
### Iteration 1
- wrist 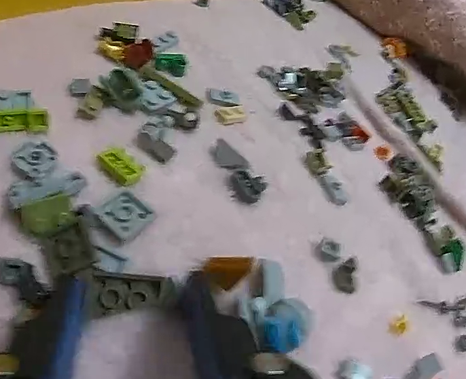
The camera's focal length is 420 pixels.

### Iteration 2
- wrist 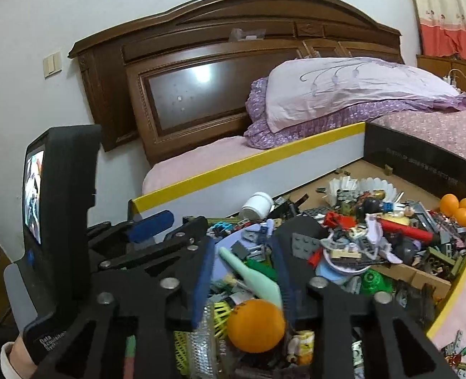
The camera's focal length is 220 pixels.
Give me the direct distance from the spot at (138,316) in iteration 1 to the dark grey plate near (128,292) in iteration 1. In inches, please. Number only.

0.3

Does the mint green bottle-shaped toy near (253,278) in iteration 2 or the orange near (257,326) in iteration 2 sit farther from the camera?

mint green bottle-shaped toy

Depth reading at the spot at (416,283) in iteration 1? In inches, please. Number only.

6.5

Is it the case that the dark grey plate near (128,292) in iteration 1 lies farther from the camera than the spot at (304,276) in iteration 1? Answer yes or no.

no

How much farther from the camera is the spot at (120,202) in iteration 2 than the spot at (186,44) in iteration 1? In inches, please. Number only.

26.4

